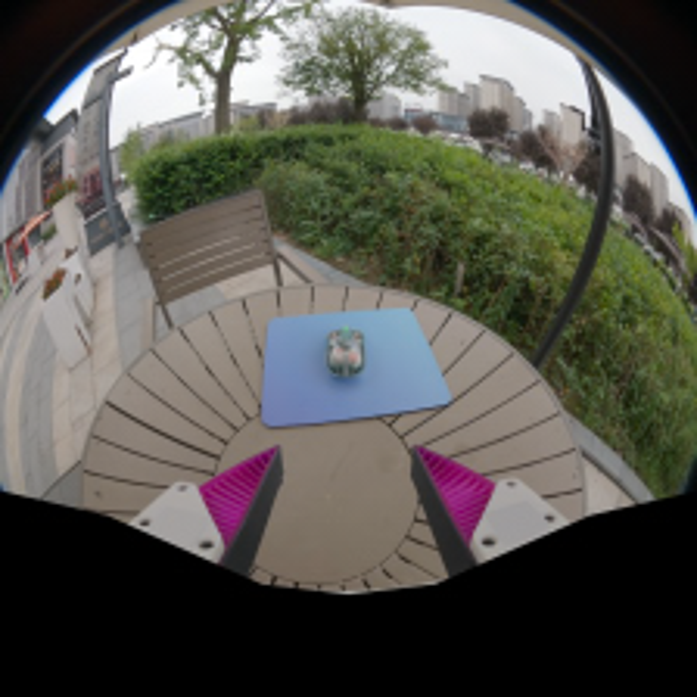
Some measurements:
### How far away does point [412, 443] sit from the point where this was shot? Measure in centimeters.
32 cm.

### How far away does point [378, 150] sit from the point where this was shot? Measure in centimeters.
215 cm.

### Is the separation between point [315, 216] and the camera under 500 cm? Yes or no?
Yes.

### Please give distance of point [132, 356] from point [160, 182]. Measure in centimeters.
205 cm.

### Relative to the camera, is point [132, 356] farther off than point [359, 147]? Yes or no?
No.

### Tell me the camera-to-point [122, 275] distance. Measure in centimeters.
221 cm.

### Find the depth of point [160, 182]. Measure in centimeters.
198 cm.

